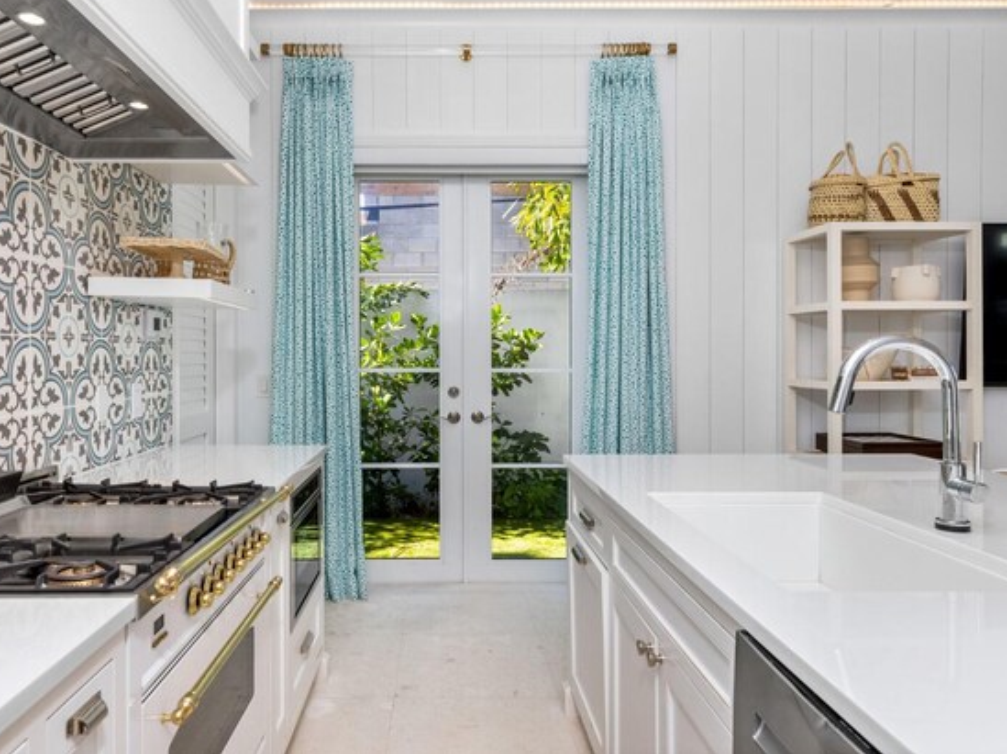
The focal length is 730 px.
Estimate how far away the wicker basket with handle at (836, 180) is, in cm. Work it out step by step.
Endpoints: (847, 141), (847, 221)
Actual span ≈ 36.2 cm
Apparent span = 221 - 141 = 80 px
Distance = focal length * actual span / apparent span = 730 * 36.2 / 80 = 330.3 cm
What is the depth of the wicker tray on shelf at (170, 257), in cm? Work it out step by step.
Endpoints: (121, 246), (236, 252)
Actual span ≈ 37.6 cm
Apparent span = sqrt((236 - 121)^2 + (252 - 246)^2) = 115 px
Distance = focal length * actual span / apparent span = 730 * 37.6 / 115 = 238.7 cm
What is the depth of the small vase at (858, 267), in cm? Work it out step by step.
Endpoints: (860, 235), (860, 301)
Actual span ≈ 30.4 cm
Apparent span = 301 - 235 = 66 px
Distance = focal length * actual span / apparent span = 730 * 30.4 / 66 = 336.2 cm
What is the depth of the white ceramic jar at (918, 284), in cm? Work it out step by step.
Endpoints: (890, 282), (941, 282)
Actual span ≈ 22.7 cm
Apparent span = 941 - 890 = 51 px
Distance = focal length * actual span / apparent span = 730 * 22.7 / 51 = 324.9 cm
